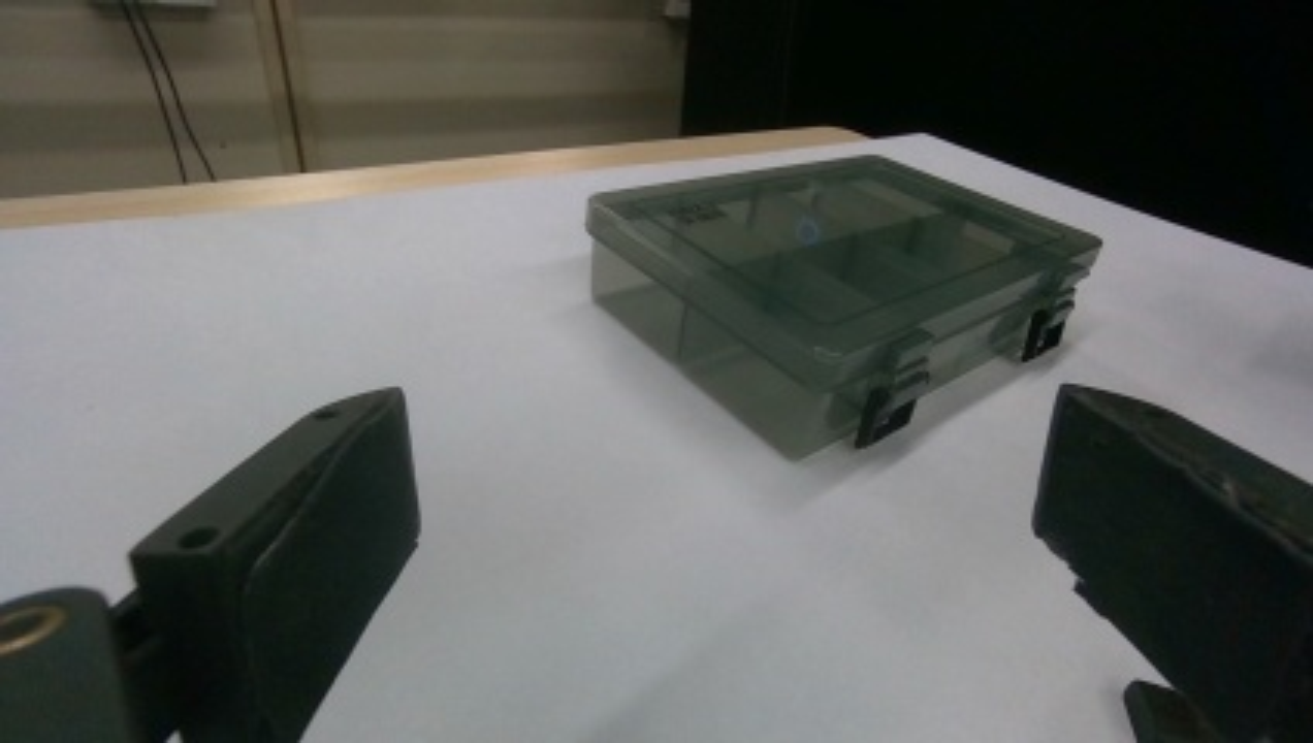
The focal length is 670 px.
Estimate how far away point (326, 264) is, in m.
0.295
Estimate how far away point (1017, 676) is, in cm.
17.0
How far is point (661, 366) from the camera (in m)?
0.264
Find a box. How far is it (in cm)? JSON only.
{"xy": [828, 283], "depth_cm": 24.9}
